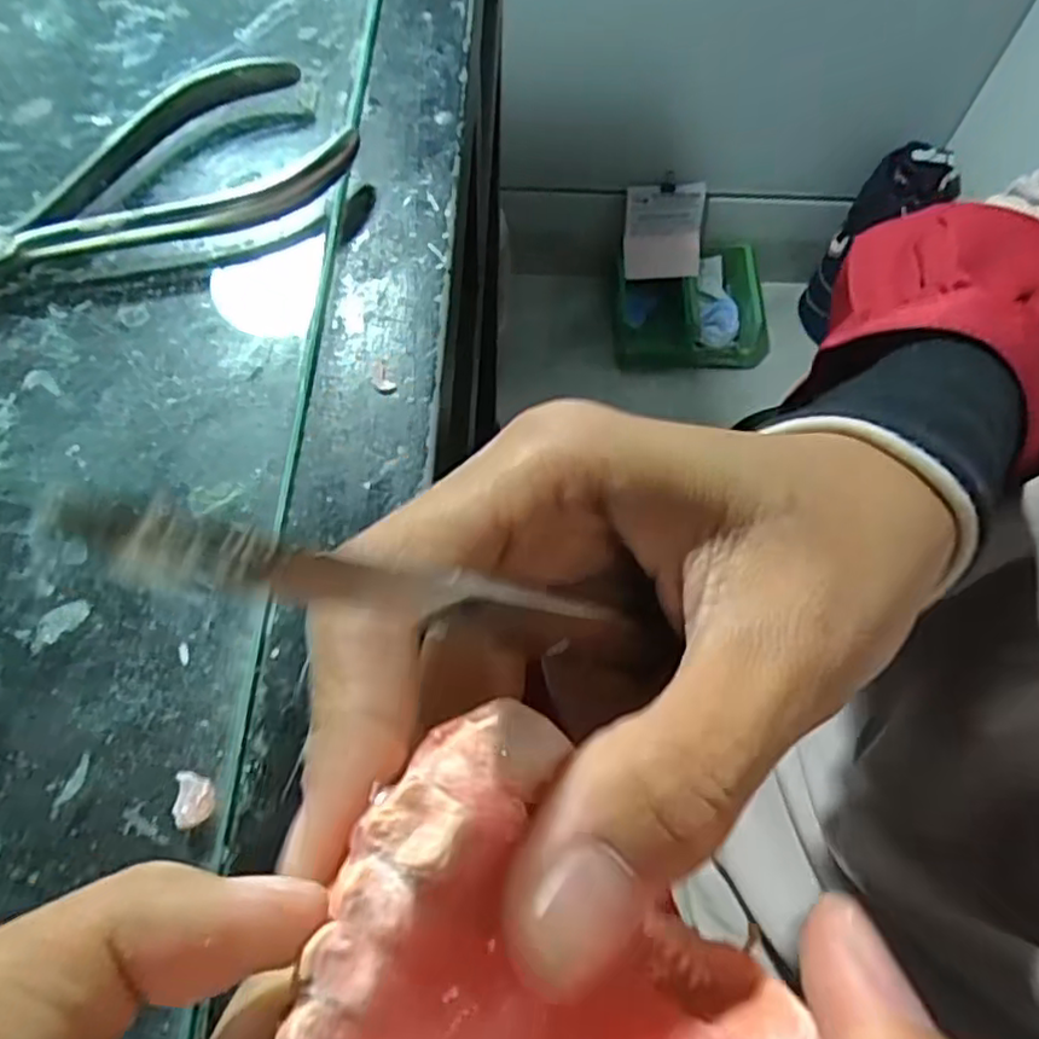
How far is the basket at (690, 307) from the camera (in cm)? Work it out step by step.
Edges: (613, 307), (764, 307)
Real size ≈ 22.5 cm
Apparent size = 764 - 613 = 151 px
Focal length ≈ 760 px
Distance = focal length * real size / apparent size = 760 * 22.5 / 151 = 113.2 cm
